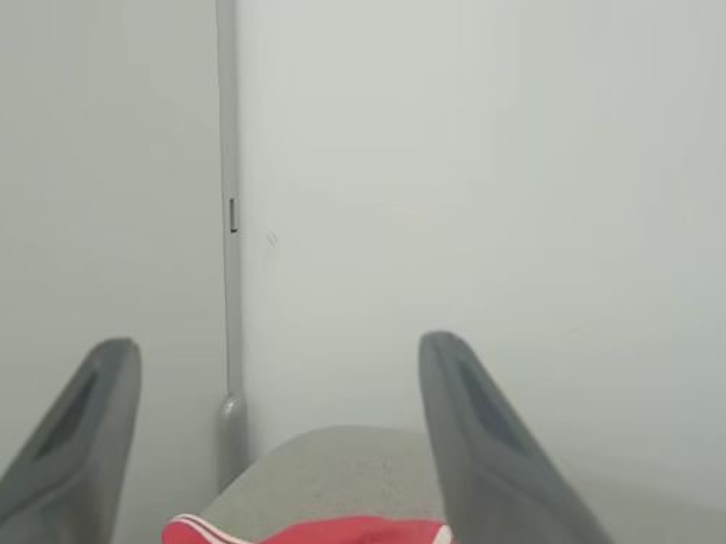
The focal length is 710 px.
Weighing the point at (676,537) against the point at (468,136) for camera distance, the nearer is the point at (676,537).
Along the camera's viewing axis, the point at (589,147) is 600 mm out.
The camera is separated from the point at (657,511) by 468 mm.
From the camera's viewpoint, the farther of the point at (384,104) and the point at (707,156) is the point at (384,104).
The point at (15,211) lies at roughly 464 mm from the camera.
